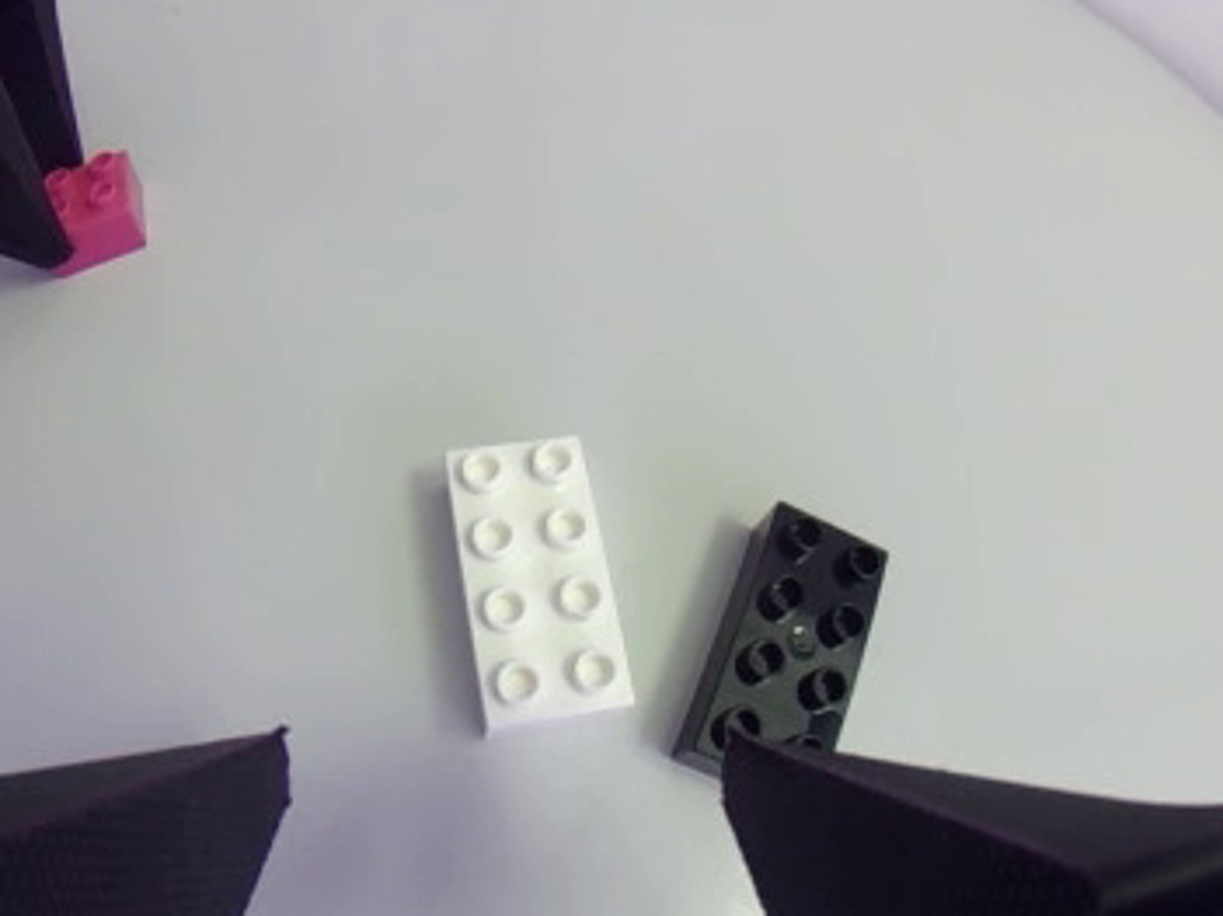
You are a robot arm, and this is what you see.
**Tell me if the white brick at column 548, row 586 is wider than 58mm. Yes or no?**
No.

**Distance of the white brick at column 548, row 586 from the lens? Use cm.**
17cm.

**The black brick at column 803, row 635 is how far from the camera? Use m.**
0.17m.

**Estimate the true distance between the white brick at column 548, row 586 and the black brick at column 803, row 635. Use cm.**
6cm.

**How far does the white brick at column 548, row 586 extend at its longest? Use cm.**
6cm.

